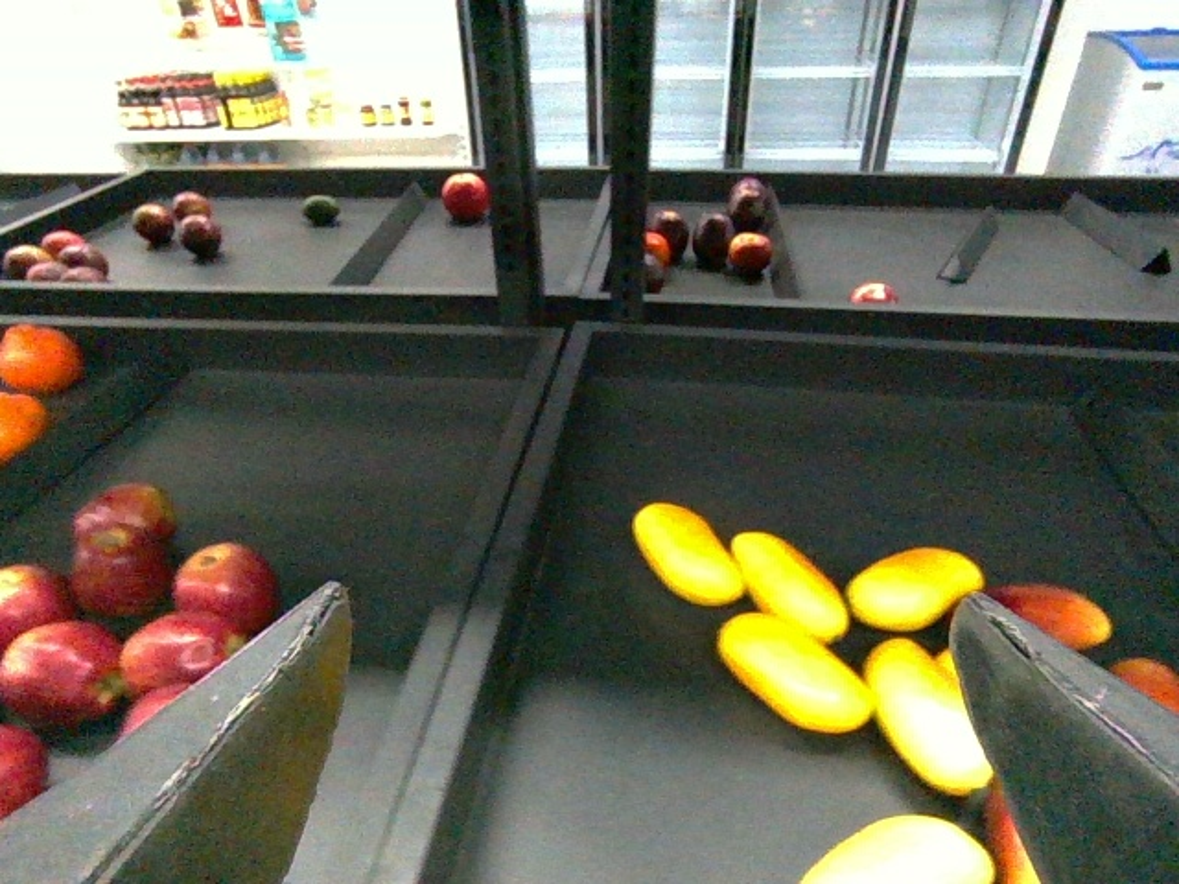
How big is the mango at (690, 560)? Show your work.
Physical size ≈ 11.3 cm
Edge pixels: (650, 504), (722, 605)
Size in pixels = √((722 - 650)² + (605 - 504)²) = 124 px
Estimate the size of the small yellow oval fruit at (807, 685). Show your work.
Physical size ≈ 11.5 cm
Edge pixels: (730, 620), (857, 727)
Size in pixels = √((857 - 730)² + (727 - 620)²) = 166 px
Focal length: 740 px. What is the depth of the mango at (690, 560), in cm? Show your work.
Distance = focal length × physical size / size in pixels = 740 × 11.3 / 124 = 67.4 cm
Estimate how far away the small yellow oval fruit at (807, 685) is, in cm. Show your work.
Distance = focal length × physical size / size in pixels = 740 × 11.5 / 166 = 51.3 cm
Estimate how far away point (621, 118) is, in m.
0.789
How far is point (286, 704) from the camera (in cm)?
8.1
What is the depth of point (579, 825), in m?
0.483
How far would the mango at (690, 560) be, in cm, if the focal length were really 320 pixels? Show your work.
Distance = focal length × physical size / size in pixels = 320 × 11.3 / 124 = 29.2 cm
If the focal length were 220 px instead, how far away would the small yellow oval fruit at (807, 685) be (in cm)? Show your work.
Distance = focal length × physical size / size in pixels = 220 × 11.5 / 166 = 15.2 cm
